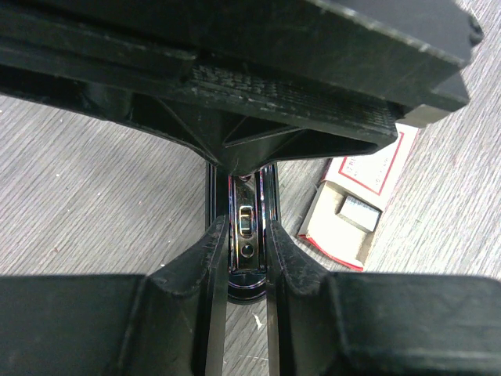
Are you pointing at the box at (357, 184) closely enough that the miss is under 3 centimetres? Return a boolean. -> False
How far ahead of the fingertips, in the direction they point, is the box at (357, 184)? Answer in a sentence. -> The along-axis distance from the fingertips to the box at (357, 184) works out to 2.4 centimetres.
